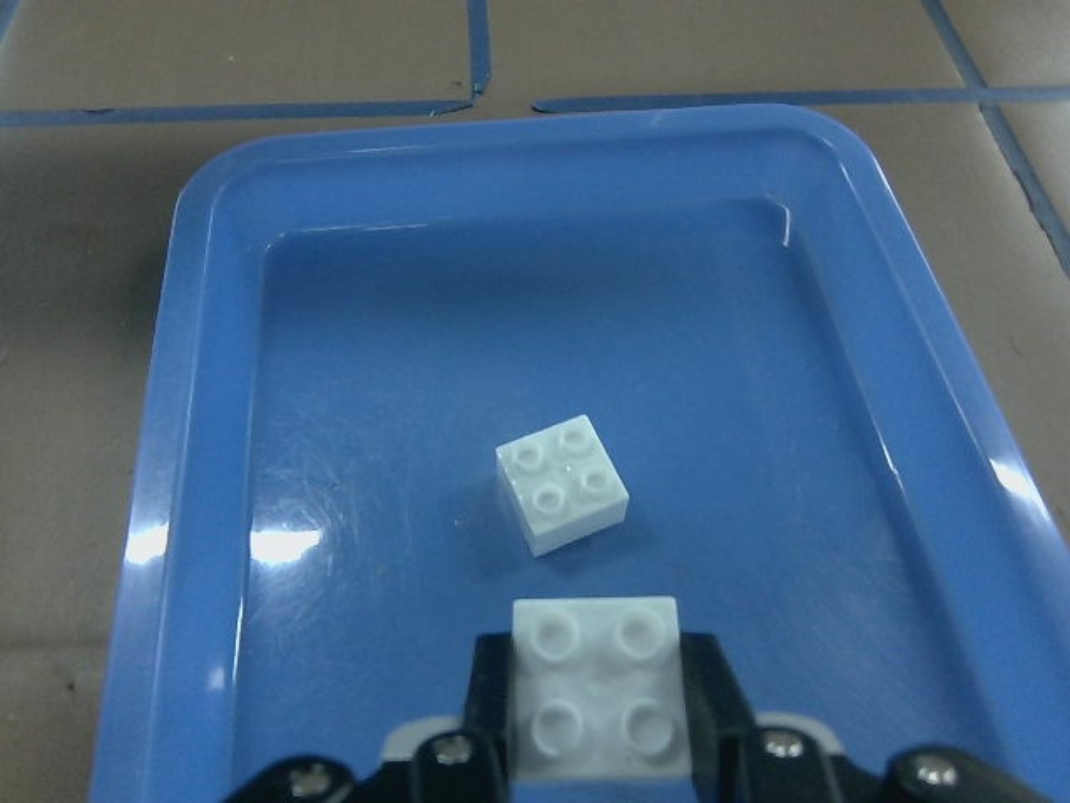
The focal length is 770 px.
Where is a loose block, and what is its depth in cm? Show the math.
Position in the image: (562, 485)
Opposite edges: (542, 430), (585, 536)
Apparent span = sqrt((585 - 542)**2 + (536 - 430)**2) = 114 px
Physical span ~ 3.6 cm
Distance from the camera = focal length * physical span / apparent span = 770 * 3.6 / 114 = 24.3 cm
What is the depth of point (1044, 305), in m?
0.304
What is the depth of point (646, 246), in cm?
31.5
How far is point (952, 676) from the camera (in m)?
0.228
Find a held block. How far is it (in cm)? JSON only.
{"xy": [597, 686], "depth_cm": 14.0}
